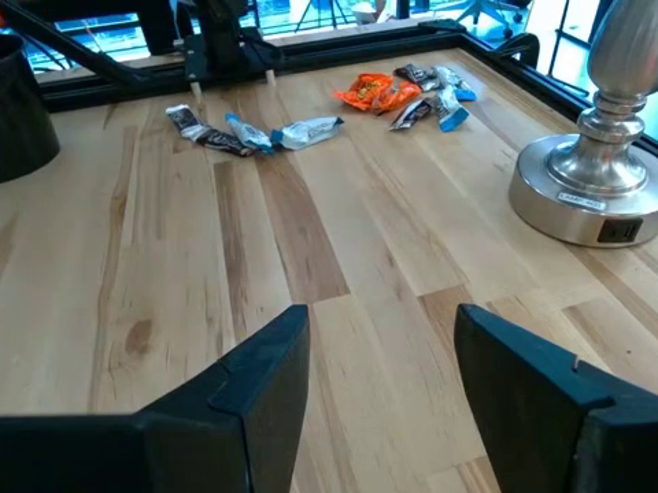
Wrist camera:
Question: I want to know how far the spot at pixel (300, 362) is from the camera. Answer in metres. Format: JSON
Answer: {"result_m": 0.091}

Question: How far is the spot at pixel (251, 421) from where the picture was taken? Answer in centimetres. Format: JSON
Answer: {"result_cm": 6.2}

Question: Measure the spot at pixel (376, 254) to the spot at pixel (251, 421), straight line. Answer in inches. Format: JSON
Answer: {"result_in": 12.0}

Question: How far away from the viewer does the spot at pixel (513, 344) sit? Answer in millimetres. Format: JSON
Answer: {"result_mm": 79}

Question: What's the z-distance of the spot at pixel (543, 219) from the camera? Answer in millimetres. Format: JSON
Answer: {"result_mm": 360}

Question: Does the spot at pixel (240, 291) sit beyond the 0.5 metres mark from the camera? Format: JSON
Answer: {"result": false}

